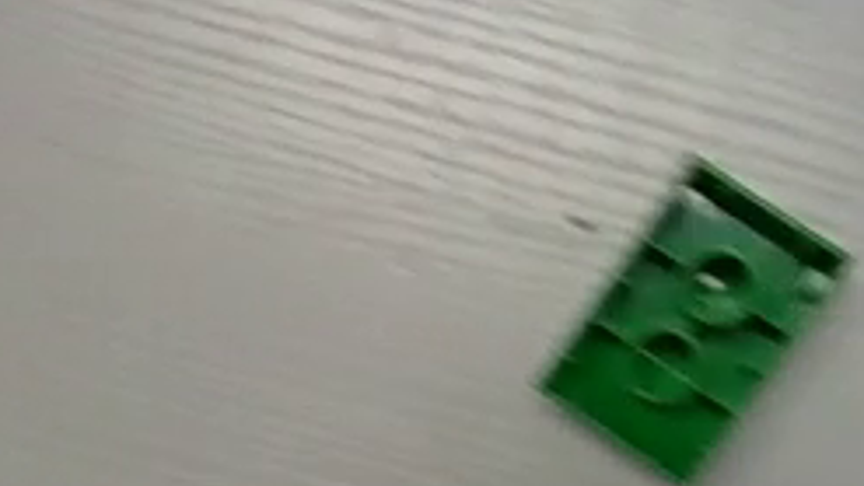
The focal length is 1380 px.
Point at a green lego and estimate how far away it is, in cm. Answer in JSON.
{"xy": [725, 277], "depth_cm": 24.8}
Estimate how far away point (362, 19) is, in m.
0.27
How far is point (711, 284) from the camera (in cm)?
24.9
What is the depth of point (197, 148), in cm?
27.7
